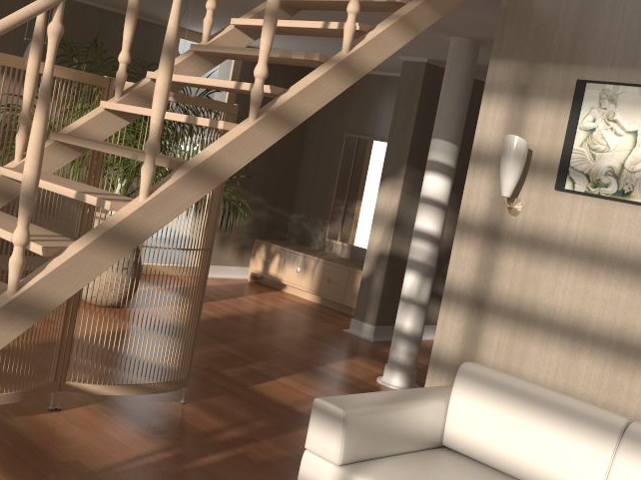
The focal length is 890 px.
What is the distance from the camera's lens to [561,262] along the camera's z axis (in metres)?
3.88

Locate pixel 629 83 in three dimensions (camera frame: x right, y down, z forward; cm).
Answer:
(129, -66, 372)

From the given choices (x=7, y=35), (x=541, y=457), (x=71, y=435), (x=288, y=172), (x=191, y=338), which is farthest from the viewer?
(x=288, y=172)

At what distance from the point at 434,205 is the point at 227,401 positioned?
1.97 m

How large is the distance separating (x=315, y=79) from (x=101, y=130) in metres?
1.04

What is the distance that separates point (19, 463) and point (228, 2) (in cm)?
370

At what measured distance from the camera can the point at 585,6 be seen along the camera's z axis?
3.87m

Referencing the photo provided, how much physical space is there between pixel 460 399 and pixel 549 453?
0.44 meters

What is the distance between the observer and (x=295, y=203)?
386 inches

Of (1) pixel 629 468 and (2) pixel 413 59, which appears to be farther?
(2) pixel 413 59

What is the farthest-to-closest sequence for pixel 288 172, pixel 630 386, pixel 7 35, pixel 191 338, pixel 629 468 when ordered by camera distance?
pixel 288 172 → pixel 7 35 → pixel 191 338 → pixel 630 386 → pixel 629 468

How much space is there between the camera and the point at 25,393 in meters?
4.08

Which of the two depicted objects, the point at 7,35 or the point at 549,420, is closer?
the point at 549,420

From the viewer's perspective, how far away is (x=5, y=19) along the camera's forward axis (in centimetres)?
253

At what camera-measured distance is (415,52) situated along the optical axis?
23.1 ft

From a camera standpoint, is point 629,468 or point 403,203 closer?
point 629,468

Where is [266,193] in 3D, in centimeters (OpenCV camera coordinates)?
(-59, -51, 952)

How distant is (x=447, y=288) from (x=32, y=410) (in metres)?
2.09

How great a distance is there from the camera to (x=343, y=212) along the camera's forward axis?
9.26m

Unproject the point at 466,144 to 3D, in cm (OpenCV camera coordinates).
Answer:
(131, -86, 793)

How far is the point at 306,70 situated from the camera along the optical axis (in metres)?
9.56

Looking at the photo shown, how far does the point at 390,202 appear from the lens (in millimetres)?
7482

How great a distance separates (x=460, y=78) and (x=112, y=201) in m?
3.45
